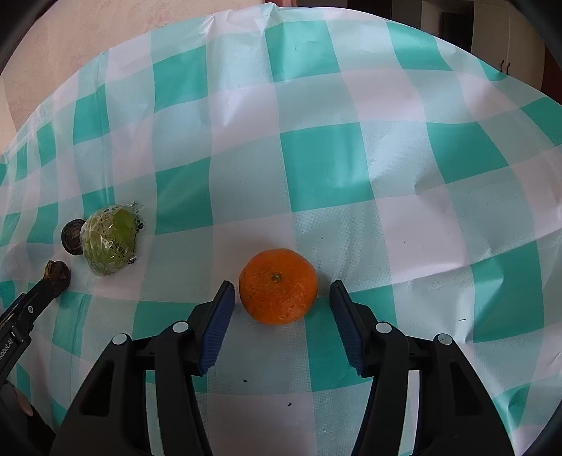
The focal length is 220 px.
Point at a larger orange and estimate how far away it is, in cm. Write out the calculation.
Pixel: (278, 281)
Opposite edges: (239, 291), (317, 281)
Span in pixels = √((317 - 239)² + (291 - 281)²) = 79 px
Actual span ≈ 4.0 cm
Depth = focal length × actual span / span in pixels = 220 × 4.0 / 79 = 11.1 cm
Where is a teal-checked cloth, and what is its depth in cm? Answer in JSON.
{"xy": [346, 138], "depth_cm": 13.6}
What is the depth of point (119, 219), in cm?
13.7
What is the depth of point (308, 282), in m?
0.105
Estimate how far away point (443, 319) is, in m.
0.101
